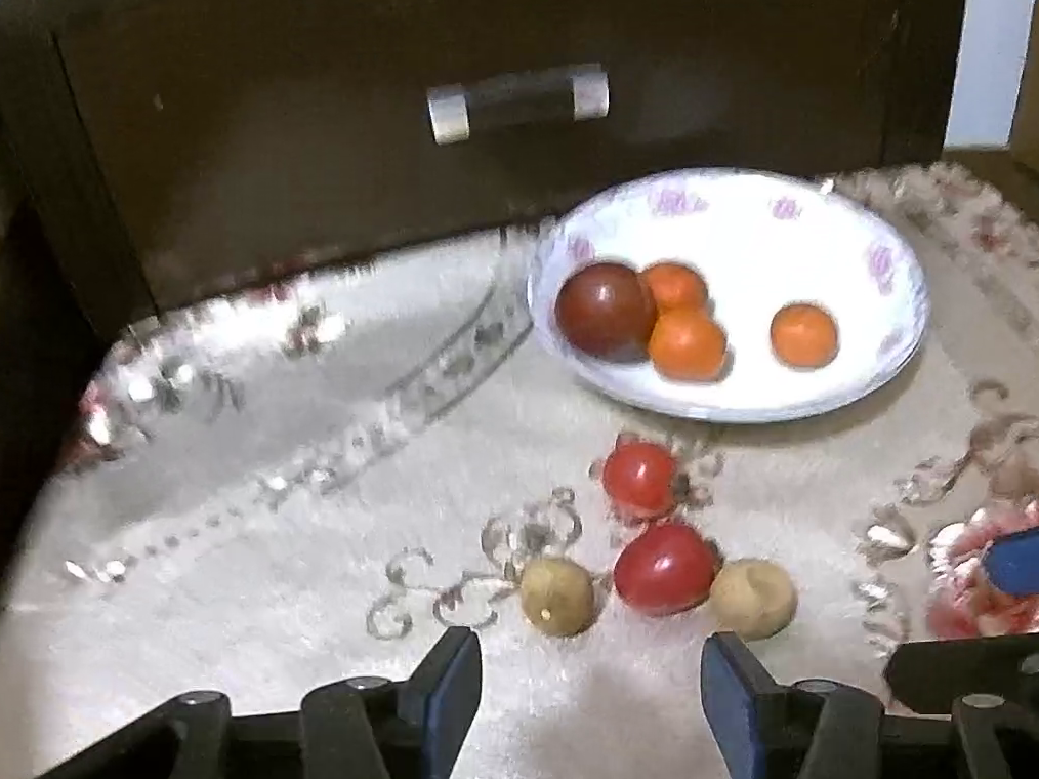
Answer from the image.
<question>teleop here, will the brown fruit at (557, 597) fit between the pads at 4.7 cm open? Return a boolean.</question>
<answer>True</answer>
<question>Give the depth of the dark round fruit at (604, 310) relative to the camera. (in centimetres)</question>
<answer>30.6</answer>
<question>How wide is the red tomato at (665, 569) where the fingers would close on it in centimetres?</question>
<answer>3.2</answer>
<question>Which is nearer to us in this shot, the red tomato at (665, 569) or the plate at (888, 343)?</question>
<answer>red tomato</answer>
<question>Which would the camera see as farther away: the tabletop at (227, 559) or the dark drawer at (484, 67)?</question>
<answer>dark drawer</answer>
